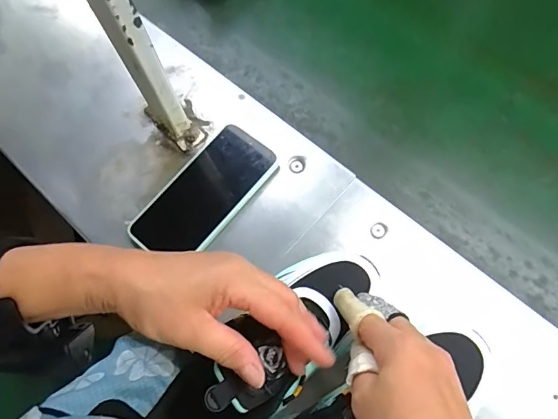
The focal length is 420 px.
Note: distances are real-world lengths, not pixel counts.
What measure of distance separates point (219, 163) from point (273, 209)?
7.5cm

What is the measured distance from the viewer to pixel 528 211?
1.405ft

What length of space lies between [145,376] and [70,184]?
0.216 metres

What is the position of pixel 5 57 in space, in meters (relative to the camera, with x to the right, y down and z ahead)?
(-0.351, -0.195, 0.537)

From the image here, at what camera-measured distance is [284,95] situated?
0.501 meters

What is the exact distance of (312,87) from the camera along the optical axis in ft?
1.637

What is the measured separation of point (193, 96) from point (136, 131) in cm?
7.7

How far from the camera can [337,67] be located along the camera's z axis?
19.88 inches

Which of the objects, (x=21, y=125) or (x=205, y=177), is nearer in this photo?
(x=205, y=177)

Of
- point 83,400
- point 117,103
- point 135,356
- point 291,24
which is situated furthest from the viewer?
point 291,24

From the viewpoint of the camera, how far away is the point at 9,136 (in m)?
0.473

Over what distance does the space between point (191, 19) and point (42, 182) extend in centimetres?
29.1

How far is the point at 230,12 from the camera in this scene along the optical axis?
1.847ft

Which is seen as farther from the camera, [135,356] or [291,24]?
[291,24]

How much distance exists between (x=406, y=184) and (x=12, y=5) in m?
0.567

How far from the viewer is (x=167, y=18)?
1.895 ft

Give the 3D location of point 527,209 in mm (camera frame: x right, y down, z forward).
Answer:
(255, 0, 430)

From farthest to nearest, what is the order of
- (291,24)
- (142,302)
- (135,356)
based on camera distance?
1. (291,24)
2. (135,356)
3. (142,302)

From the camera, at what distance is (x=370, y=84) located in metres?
0.499

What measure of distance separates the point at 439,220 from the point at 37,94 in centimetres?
48.6

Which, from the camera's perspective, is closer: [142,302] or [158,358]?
[142,302]

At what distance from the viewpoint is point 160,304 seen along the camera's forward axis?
0.243 m

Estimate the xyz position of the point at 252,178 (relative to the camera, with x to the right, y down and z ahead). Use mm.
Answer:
(-27, -32, 427)
